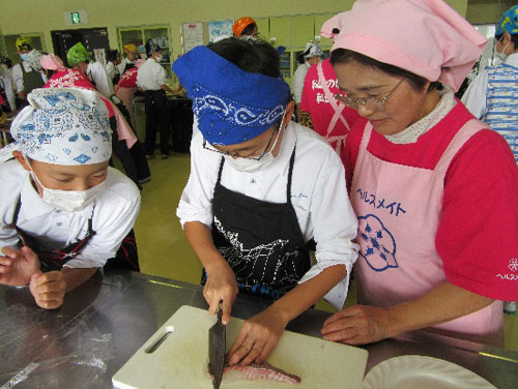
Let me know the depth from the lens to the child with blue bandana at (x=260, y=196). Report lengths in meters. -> 0.957 m
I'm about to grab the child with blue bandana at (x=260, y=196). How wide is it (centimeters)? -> 30.2 cm
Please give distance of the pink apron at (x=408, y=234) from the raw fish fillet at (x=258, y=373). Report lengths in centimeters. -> 34.5 cm
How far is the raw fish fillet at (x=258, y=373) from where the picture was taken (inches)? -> 29.0 in
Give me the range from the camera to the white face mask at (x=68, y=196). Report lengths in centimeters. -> 93.2 cm
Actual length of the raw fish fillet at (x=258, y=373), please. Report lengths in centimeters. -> 12.9 cm
